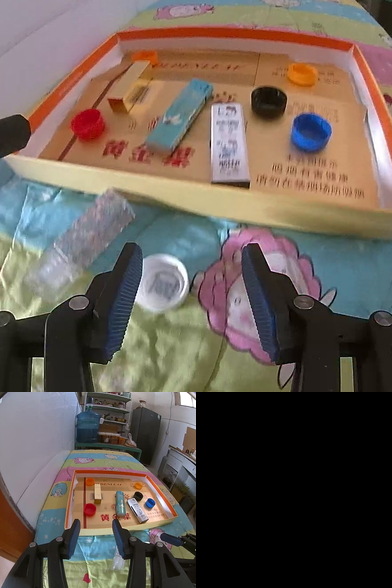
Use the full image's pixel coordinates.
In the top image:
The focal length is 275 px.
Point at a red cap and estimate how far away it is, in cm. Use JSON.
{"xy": [87, 124], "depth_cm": 23.4}
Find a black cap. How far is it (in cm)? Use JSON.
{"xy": [269, 101], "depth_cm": 21.7}
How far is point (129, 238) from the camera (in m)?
0.17
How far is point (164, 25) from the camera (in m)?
0.41
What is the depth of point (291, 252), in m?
0.14
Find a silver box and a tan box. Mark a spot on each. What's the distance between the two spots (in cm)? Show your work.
Silver box: at (229, 144), depth ≈ 18.8 cm
Tan box: at (128, 88), depth ≈ 23.4 cm
Difference across the image ≈ 10.2 cm
Depth difference = 23.4 - 18.8 = 4.6 cm
Straight-line distance = √(difference across the image² + depth difference²) = √(10.2² + 4.6²) = 11.2 cm
